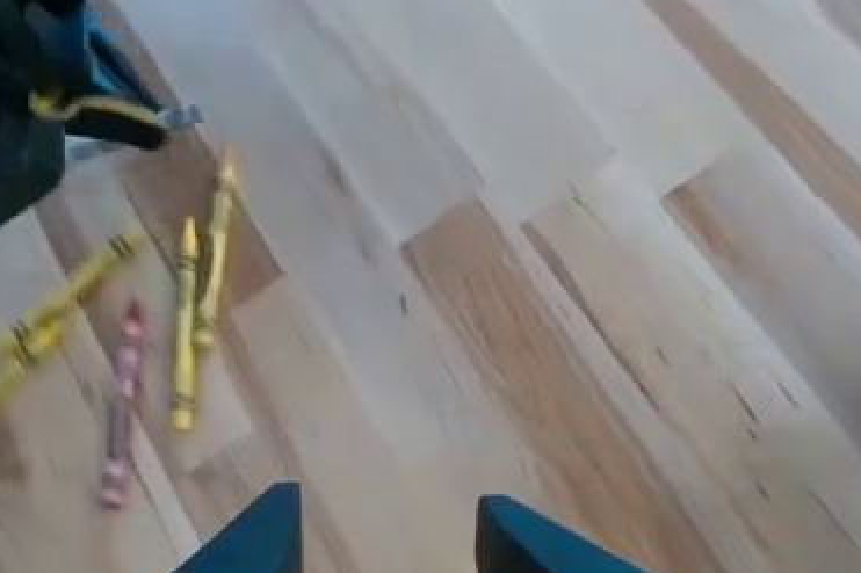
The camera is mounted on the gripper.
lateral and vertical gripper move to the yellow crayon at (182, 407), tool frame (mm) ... left: 76 / down: 61
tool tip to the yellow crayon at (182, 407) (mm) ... 221
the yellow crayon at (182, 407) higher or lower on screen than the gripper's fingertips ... higher
